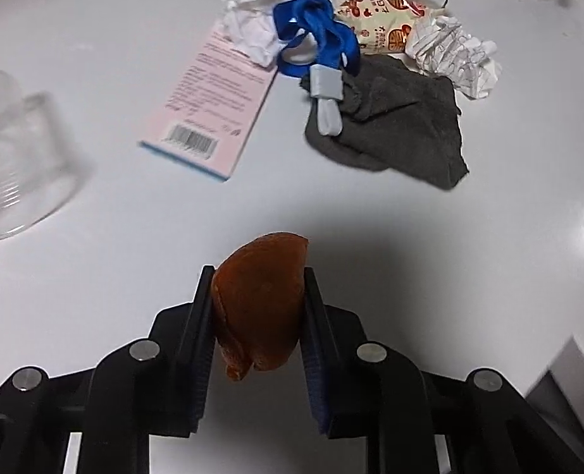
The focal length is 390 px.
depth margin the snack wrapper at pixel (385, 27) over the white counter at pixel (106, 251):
7.7 cm
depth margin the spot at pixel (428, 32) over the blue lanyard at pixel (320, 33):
5.2 cm
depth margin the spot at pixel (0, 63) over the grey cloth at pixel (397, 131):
3.2 cm
